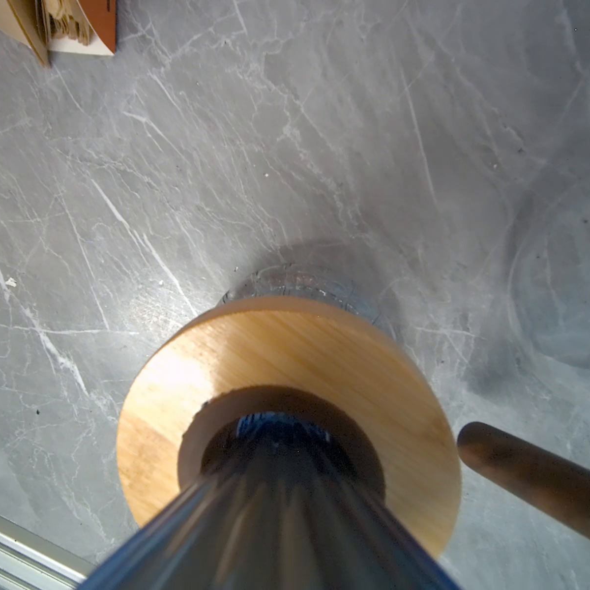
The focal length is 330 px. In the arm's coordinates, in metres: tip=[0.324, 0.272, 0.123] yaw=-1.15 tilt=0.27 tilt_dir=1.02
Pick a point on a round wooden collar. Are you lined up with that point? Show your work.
Round wooden collar: at (292, 342)
Spot straight below the gripper: (307, 329)
Offset right in the picture ≈ 0.004 m
Offset up in the picture ≈ 0.038 m, ignoring height (the point only appears below the landing spot because of the viewpoint)
Picture right, in the arm's axes = (cos(yaw), sin(yaw)) = (cos(-1.15), sin(-1.15)) = (0.408, -0.913)
Picture up, in the arm's axes = (-sin(yaw), cos(yaw)) = (0.913, 0.408)
Move = offset right × picture right + offset up × picture up = 0.004 × (0.408, -0.913) + 0.038 × (0.913, 0.408) = (0.036, 0.012) m
Goal = tip + move = (0.324, 0.272) + (0.036, 0.012) = (0.360, 0.284) m
Distance to move = √(0.036² + 0.012²) = 0.038 m
Lined up (within 0.02 m)? 0.038 ≥ 0.02, so no
